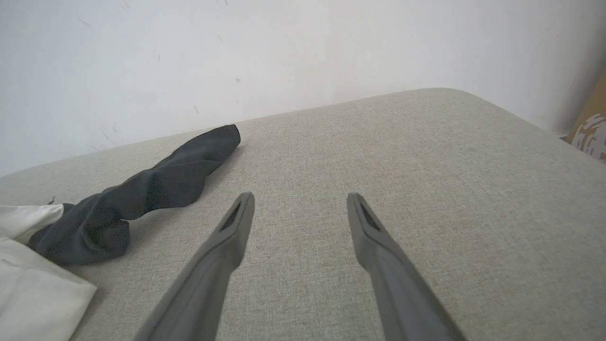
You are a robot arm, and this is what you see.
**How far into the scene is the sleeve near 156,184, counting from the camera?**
The estimated depth of the sleeve near 156,184 from the camera is 21.6 centimeters.

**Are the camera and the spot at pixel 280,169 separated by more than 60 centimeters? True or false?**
false

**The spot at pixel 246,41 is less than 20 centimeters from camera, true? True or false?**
false

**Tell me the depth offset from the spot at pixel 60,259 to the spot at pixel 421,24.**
Taking the spot at pixel 60,259 as the reference, the spot at pixel 421,24 is farther away by 28.8 centimeters.

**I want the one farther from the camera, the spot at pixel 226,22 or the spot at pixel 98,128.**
Of the spot at pixel 226,22 and the spot at pixel 98,128, the more distant from the viewpoint is the spot at pixel 98,128.

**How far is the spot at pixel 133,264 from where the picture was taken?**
The spot at pixel 133,264 appears at a camera distance of 19.3 centimeters.

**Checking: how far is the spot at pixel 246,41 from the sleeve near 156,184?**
Between the spot at pixel 246,41 and the sleeve near 156,184, the distance is 38.9 centimeters.

